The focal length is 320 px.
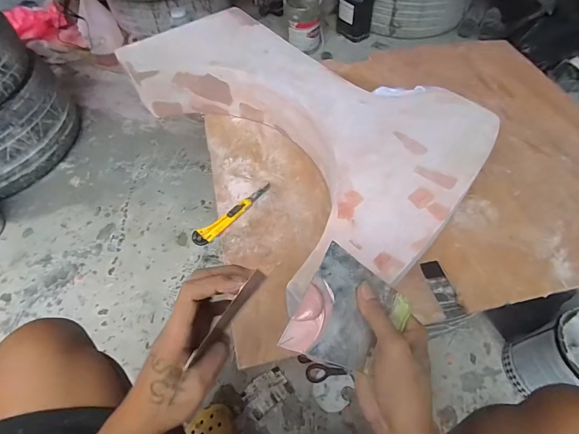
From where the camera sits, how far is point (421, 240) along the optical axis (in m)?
0.482

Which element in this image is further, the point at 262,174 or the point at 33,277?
the point at 33,277

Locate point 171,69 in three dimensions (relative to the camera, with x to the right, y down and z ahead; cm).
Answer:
(-28.9, -36.3, 80.4)

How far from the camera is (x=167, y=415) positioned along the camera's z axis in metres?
0.266

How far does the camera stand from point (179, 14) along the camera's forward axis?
1.451 m

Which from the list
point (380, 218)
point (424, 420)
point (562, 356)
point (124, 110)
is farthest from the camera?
point (124, 110)

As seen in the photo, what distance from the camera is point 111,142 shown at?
4.106 feet

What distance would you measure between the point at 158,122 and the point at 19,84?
16.41 inches

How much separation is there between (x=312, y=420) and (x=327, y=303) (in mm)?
518

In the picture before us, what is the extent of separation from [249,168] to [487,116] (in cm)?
50.1

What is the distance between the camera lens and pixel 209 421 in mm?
666

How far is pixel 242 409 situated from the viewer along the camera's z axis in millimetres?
714

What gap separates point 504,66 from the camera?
0.908 metres

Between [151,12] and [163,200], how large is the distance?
3.368ft

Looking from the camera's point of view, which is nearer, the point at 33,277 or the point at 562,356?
the point at 562,356

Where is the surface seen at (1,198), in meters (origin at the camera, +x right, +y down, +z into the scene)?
(-0.941, -0.059, 1.068)

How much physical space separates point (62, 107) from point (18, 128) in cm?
19.3

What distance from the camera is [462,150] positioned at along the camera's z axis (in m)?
0.580

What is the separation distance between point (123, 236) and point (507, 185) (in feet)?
3.372

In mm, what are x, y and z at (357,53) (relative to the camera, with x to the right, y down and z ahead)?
(327, -782, 1555)

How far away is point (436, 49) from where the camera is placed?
94.3 cm

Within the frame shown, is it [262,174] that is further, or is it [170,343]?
[262,174]

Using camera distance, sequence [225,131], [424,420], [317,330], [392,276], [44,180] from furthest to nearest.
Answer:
[44,180]
[225,131]
[392,276]
[317,330]
[424,420]
